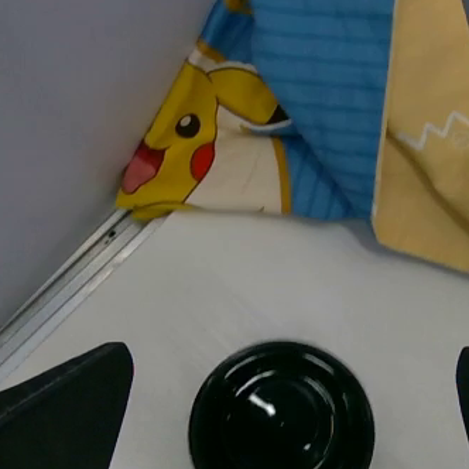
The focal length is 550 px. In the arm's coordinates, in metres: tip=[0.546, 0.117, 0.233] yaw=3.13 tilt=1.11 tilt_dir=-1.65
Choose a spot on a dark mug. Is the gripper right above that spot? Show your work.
Dark mug: pixel (280, 431)
Spot straight below the gripper: (270, 384)
Gap right in the image ≈ 0.005 m
Gap up in the image ≈ -0.022 m
Image right, in the arm's axes = (cos(yaw), sin(yaw)) = (cos(3.13), sin(3.13)) = (-1.000, 0.012)
Image up, in the arm's axes = (-sin(yaw), cos(yaw)) = (-0.012, -1.000)
Move = gap right * image right + gap up * image up = 0.005 * (-1.000, 0.012) + (-0.022) * (-0.012, -1.000) = (-0.005, 0.022) m
New position = tip + move = (0.546, 0.117) + (-0.005, 0.022) = (0.541, 0.139) m
Distance to move = sqrt((-0.005)^2 + 0.022^2) = 0.023 m
Lined up (within 0.02 m)? 0.023 >= 0.02, so no
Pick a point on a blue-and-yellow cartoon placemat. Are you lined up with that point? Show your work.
Blue-and-yellow cartoon placemat: pixel (334, 74)
Spot straight below the gripper: (270, 384)
Gap right in the image ≈ 0.029 m
Gap up in the image ≈ 0.162 m
Image right, in the arm's axes = (cos(yaw), sin(yaw)) = (cos(3.13), sin(3.13)) = (-1.000, 0.012)
Image up, in the arm's axes = (-sin(yaw), cos(yaw)) = (-0.012, -1.000)
Move = gap right * image right + gap up * image up = 0.029 * (-1.000, 0.012) + 0.162 * (-0.012, -1.000) = (-0.031, -0.162) m
New position = tip + move = (0.546, 0.117) + (-0.031, -0.162) = (0.515, -0.045) m
Distance to move = sqrt((-0.031)^2 + (-0.162)^2) = 0.165 m
Lined up (within 0.02 m)? 0.165 >= 0.02, so no
